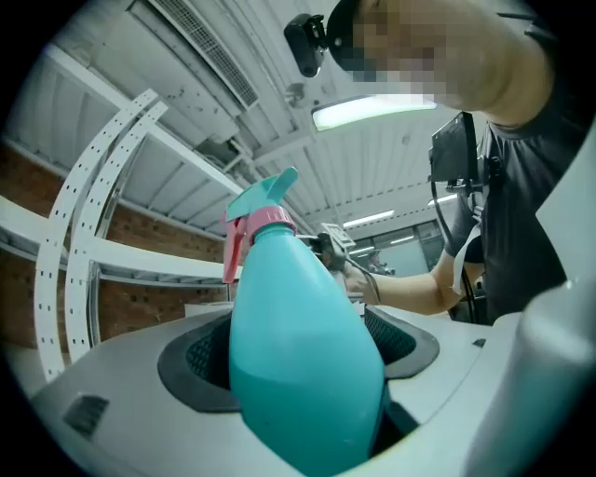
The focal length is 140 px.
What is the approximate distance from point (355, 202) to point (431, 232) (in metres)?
2.852

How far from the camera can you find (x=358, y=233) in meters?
4.252

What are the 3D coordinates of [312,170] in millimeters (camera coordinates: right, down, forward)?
(140, -1028, 2021)

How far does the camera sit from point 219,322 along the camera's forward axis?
0.070 m

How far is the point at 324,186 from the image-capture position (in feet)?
7.921

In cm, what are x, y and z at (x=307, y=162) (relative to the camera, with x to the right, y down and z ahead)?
(6.4, -107.7, 185.7)

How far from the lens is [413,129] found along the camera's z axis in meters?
1.333

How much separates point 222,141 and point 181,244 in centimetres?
94.7

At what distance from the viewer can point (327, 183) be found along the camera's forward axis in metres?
2.329

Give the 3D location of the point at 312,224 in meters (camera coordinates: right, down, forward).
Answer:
(0.254, -0.371, 3.855)

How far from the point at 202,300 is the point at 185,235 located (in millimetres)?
546

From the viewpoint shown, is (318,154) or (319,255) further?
(318,154)

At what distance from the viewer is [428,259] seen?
3.369 m

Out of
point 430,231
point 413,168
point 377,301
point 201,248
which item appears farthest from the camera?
point 430,231

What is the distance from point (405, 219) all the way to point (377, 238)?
3.466 feet

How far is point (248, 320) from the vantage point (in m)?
0.069

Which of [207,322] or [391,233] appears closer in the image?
[207,322]

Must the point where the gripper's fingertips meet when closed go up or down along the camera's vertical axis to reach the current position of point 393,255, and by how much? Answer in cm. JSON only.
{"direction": "down", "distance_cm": 48.5}

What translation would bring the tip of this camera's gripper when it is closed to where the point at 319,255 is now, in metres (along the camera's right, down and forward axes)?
(0.019, -0.025, 0.117)

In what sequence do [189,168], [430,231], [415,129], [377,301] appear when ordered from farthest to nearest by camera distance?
[430,231], [415,129], [189,168], [377,301]

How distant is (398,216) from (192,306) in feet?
15.690

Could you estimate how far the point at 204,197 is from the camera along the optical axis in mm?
715

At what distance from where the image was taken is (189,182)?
569mm

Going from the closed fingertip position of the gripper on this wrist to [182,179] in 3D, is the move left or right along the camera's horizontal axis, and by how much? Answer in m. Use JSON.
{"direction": "left", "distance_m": 0.603}

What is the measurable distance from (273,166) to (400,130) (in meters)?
1.831

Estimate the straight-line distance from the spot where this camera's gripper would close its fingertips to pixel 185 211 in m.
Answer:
1.075

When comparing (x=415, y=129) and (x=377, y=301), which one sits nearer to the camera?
(x=377, y=301)
